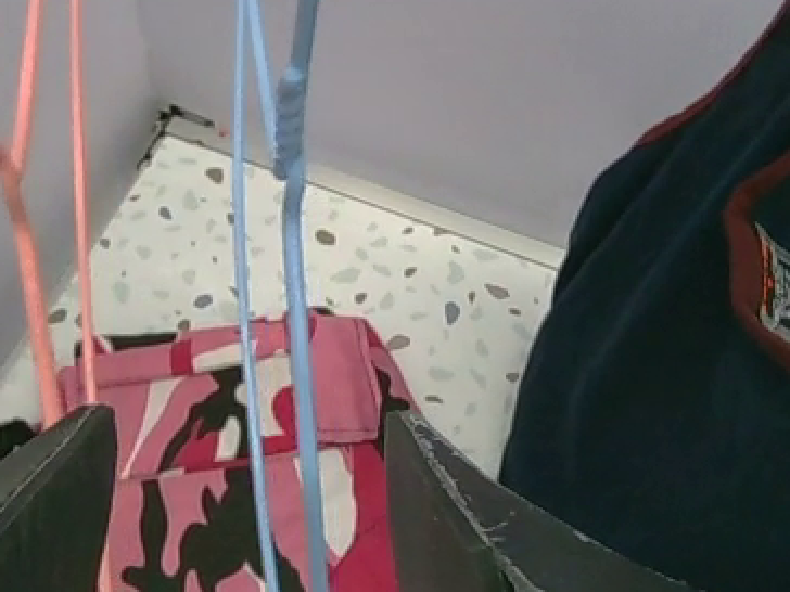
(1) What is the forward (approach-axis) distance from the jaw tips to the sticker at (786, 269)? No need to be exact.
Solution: 14 cm more.
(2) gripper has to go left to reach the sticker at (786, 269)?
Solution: No
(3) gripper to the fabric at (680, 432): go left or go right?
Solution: Going by the photo, right.
